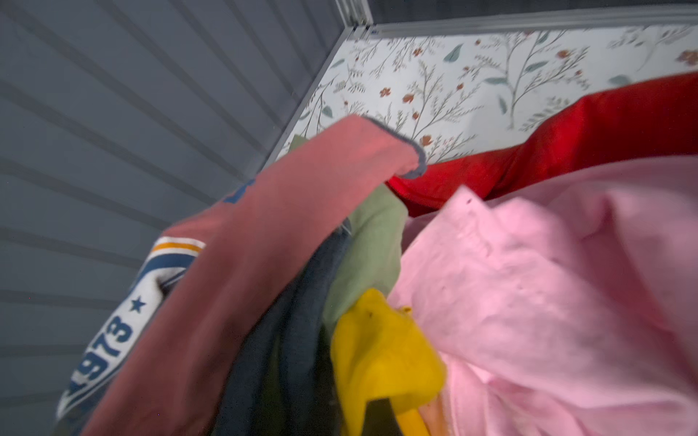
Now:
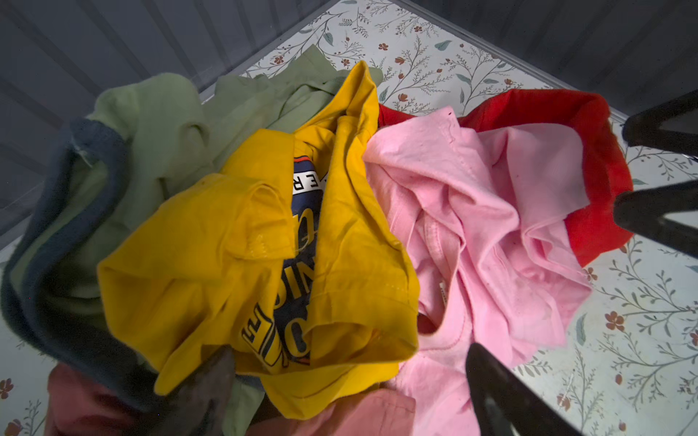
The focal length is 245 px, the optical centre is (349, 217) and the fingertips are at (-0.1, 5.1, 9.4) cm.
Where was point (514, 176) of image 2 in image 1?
[659, 294]
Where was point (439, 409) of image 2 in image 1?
out of view
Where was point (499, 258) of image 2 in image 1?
out of view
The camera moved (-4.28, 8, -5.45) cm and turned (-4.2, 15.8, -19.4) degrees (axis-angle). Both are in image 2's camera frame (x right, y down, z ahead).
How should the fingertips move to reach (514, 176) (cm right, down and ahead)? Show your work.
In image 1: (659, 294)
Lens distortion: small
Corrected for the turn = (659, 294) rotated by (4.2, -15.8, 19.4) degrees = (495, 325)
Parallax in y = 325 - 176 = 149 px
Pixels from centre = 325 - 217 = 108 px
Depth = (focal length * move down - pixels from centre * move ahead) / parallax = (245 * 8 - 108 * (-5.45)) / 149 = (1960 - (-588.6)) / 149 = 2548.6 / 149 = 17.1 cm
Right of the camera: about 11.6 cm
Down from the camera: about -2.7 cm
From the fingertips = (right, down, depth) - fingertips = (11.6, -2.7, 17.1) - (-0.1, 5.1, 9.4) = (11.7, -7.8, 7.7) cm
Between the fingers? no
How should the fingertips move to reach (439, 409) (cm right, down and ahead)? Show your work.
In image 1: out of view, so can't triangulate
Depth by eye: about 19.4 cm
Right of the camera: about 7.2 cm
Down from the camera: about 14.3 cm
From the fingertips = (right, down, depth) - fingertips = (7.2, 14.3, 19.4) - (-0.1, 5.1, 9.4) = (7.3, 9.2, 10.0) cm
Between the fingers? no
